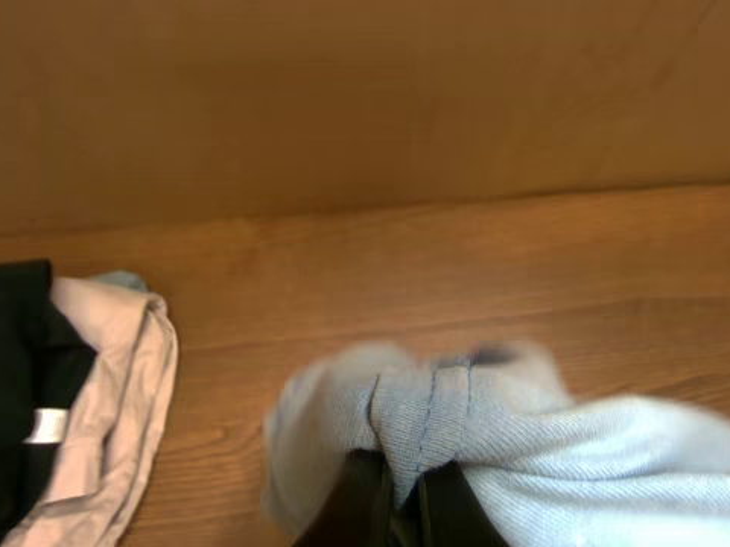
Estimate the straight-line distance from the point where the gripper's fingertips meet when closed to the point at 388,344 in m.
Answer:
0.461

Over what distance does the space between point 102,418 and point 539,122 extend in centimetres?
50.4

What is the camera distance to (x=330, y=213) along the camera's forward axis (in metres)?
0.629

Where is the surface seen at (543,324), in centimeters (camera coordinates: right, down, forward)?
(20.9, 6.0, 56.1)

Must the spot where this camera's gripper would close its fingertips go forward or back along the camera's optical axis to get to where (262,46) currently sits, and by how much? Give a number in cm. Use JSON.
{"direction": "forward", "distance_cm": 28.5}

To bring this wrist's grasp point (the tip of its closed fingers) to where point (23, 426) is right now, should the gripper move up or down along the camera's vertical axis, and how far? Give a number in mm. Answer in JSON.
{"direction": "down", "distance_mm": 82}

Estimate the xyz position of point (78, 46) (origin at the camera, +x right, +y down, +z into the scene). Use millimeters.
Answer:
(-203, -162, 368)

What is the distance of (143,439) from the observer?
494mm

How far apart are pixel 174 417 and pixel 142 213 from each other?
23.6cm

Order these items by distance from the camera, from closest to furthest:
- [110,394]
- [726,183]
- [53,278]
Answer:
[110,394] → [53,278] → [726,183]

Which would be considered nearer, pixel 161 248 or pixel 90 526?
pixel 90 526

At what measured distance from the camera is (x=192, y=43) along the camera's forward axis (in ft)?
1.221

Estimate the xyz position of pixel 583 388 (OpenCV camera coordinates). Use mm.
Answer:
(242, 128, 528)

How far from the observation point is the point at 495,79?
17.07 inches

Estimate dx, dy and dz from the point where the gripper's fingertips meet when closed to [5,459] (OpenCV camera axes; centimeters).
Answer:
(-27.1, 10.4, 29.0)

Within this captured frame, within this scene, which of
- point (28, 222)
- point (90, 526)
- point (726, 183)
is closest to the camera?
point (90, 526)

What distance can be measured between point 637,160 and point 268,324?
48.9 cm

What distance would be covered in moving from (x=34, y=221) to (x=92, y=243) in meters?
0.062

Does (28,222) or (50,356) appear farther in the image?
(28,222)

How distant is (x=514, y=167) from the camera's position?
0.574 m

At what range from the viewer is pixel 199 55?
38.3cm

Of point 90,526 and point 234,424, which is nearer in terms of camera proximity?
point 90,526

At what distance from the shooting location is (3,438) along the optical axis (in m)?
0.384

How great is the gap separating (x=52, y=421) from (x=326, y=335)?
257 mm

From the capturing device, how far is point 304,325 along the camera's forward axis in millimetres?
565

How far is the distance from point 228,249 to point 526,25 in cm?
40.5

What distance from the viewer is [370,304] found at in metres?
0.575
